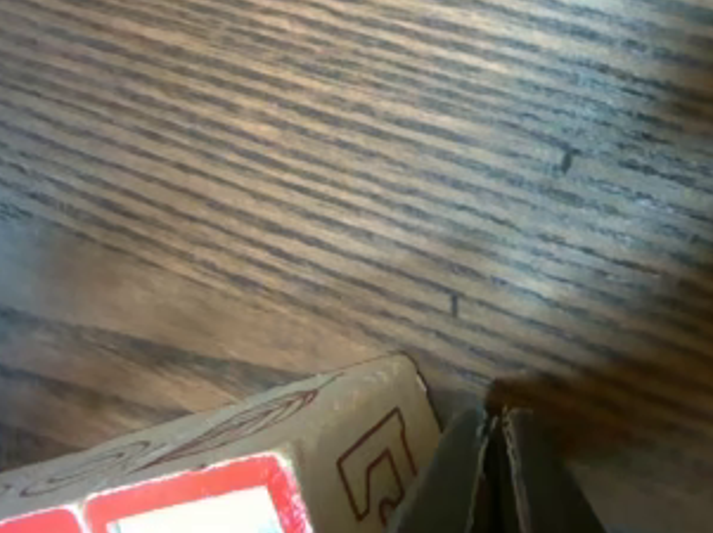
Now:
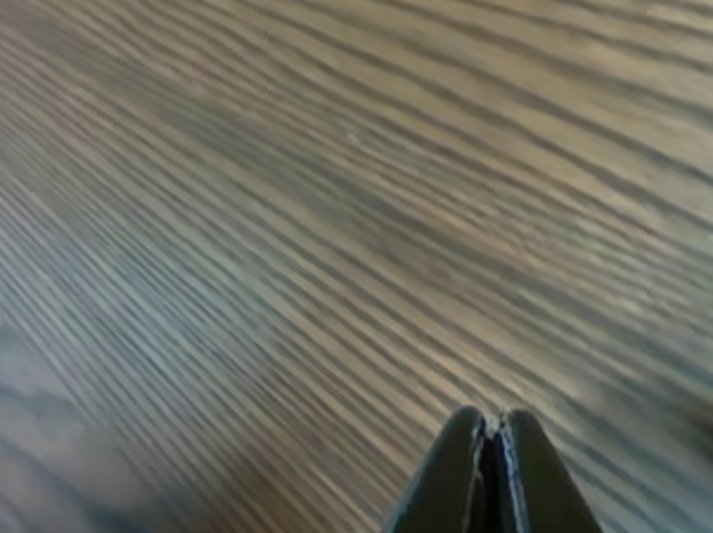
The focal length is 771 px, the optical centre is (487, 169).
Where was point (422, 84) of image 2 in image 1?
out of view
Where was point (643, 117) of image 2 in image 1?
out of view
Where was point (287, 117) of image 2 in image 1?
out of view
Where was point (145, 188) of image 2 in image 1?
out of view
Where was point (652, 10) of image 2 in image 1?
out of view
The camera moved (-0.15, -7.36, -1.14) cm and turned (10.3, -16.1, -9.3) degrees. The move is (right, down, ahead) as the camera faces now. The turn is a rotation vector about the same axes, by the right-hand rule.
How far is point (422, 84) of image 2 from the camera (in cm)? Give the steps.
Match in image 1: out of view, so can't triangulate
Depth by eye ~ 14.9 cm
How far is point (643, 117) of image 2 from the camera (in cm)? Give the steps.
Match in image 1: out of view, so can't triangulate
Depth by eye ~ 12.1 cm
